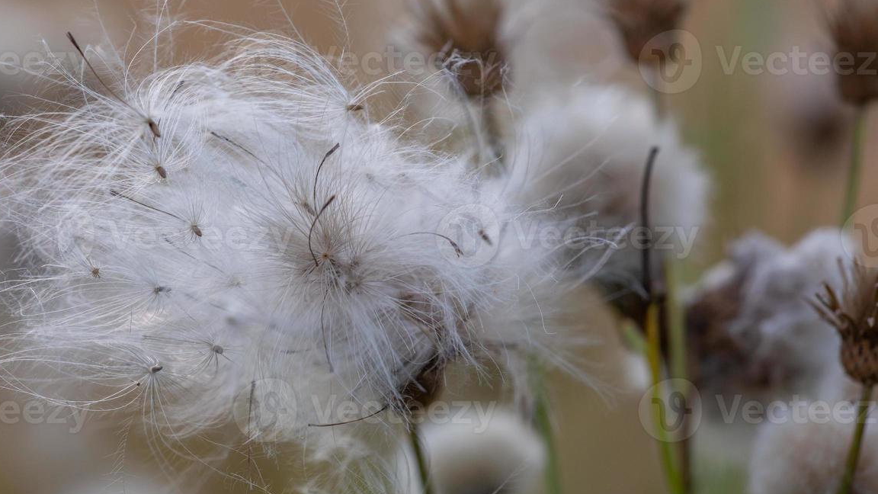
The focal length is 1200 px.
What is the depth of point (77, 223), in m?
0.105
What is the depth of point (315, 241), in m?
0.101
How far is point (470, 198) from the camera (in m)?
0.104
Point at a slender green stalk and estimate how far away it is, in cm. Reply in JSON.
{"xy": [854, 167], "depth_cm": 12.3}
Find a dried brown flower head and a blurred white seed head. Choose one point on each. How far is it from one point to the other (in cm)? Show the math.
Dried brown flower head: pixel (466, 34), depth: about 11.4 cm
Blurred white seed head: pixel (609, 180), depth: about 12.4 cm
Gap in the image plane: about 2.1 cm
Depth gap = 12.4 - 11.4 = 1.0 cm
Total distance = sqrt(gap in the image plane^2 + depth gap^2) = sqrt(2.1^2 + 1.0^2) = 2.3 cm
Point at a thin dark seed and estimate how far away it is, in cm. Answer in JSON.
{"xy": [647, 225], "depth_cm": 11.2}
